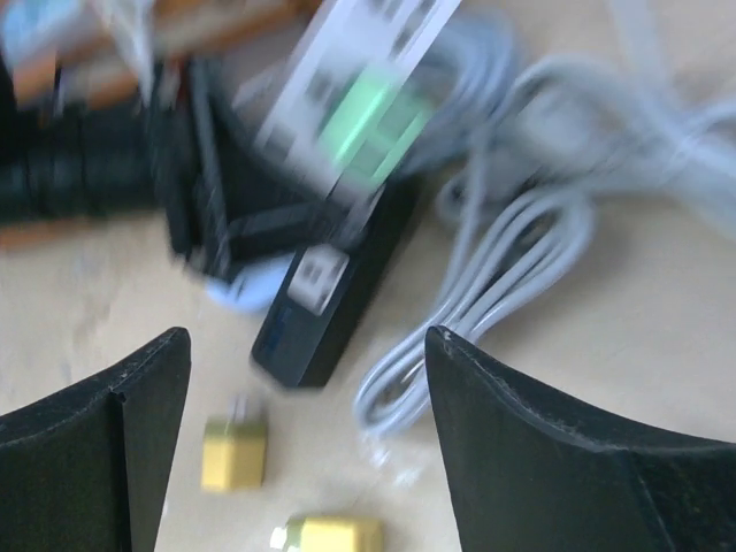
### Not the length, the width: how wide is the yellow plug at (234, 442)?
Around 1.8 in, I'd say.

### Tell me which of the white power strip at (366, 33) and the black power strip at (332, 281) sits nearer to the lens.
The white power strip is closest.

